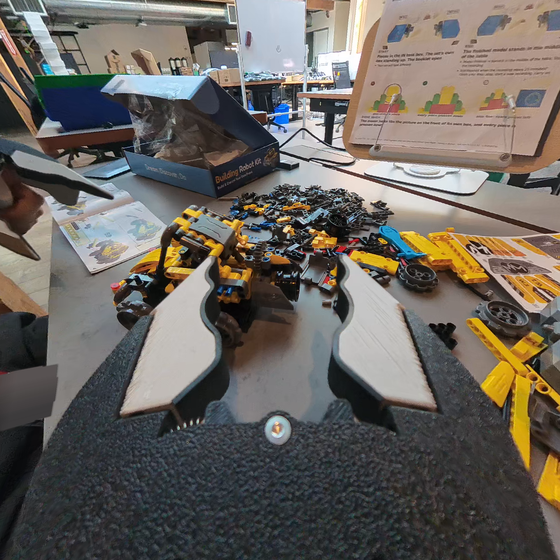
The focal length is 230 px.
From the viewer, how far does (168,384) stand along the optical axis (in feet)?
0.213

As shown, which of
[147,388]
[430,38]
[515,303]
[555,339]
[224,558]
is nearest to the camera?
[224,558]

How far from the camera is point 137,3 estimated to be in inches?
193.37

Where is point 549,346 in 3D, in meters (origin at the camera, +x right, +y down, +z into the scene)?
(0.220, 0.055, 0.192)

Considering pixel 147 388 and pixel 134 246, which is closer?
pixel 147 388

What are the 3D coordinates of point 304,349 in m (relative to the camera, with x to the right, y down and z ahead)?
(0.022, 0.062, 0.208)

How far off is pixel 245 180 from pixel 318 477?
1.799ft

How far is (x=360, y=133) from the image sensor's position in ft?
1.478

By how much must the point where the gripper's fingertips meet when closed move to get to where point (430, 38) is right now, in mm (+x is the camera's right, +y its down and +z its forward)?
(249, -386, 236)

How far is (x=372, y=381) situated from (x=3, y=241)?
1.181 feet

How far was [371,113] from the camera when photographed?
43.9 cm

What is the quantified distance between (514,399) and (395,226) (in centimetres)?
26.2

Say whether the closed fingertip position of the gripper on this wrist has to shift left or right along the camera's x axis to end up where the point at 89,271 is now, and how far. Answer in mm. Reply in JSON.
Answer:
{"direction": "left", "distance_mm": 249}

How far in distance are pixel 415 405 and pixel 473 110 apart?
52.1 cm

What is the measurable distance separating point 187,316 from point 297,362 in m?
0.134

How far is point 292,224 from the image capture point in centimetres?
37.2

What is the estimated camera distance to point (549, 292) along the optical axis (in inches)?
9.57

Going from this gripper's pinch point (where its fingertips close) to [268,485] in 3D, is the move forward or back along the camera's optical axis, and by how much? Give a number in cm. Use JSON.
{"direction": "back", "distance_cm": 10.9}

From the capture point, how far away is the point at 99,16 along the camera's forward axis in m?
4.868

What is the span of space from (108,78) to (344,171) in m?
0.790

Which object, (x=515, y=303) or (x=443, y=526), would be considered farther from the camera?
(x=515, y=303)

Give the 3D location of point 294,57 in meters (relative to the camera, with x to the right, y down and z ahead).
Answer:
(0.177, -2.674, 2.828)

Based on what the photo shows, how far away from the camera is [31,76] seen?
3998 millimetres

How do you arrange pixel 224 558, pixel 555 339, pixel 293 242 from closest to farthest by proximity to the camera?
pixel 224 558 < pixel 555 339 < pixel 293 242

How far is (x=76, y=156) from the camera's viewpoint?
3173mm

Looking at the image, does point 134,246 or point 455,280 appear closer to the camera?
point 455,280

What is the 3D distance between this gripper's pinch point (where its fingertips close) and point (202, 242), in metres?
0.076
